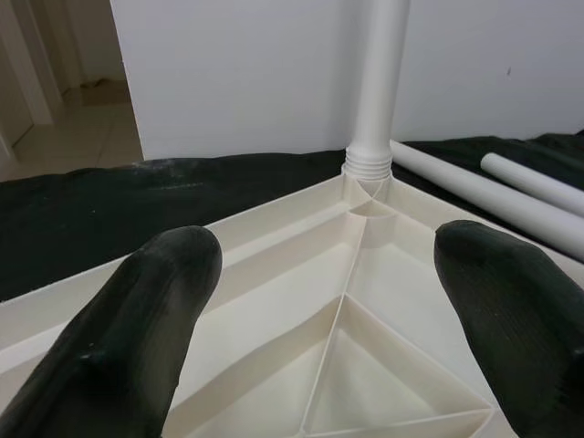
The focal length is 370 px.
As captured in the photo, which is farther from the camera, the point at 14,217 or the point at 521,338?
the point at 14,217

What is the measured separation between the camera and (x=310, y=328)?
0.839 feet

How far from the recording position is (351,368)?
0.239 metres

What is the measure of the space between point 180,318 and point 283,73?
1.348 feet

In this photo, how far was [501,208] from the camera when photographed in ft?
1.210

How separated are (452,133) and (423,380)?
42.3cm

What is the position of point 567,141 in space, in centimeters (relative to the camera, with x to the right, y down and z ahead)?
(41.9, -11.5, 57.1)

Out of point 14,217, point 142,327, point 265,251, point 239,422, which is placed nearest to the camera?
point 142,327

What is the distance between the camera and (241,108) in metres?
0.446

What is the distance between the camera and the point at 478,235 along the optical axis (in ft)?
0.286

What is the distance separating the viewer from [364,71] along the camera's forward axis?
0.332m

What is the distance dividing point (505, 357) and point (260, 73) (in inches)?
16.45

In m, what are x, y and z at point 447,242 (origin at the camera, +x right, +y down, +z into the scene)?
(0.039, 0.007, 0.097)

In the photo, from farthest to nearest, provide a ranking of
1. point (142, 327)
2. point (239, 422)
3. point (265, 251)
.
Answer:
point (265, 251) > point (239, 422) > point (142, 327)

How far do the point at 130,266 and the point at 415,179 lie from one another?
1.428ft

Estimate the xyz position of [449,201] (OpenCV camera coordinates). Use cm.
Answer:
(17.3, -1.7, 42.1)

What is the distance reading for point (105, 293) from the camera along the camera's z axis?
0.065 meters

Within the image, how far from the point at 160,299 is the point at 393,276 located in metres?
0.282

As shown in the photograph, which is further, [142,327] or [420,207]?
[420,207]

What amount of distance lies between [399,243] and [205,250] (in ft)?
0.963

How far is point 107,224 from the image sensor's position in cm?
39.0

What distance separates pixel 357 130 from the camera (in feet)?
1.167

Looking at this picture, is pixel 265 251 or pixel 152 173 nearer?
pixel 265 251
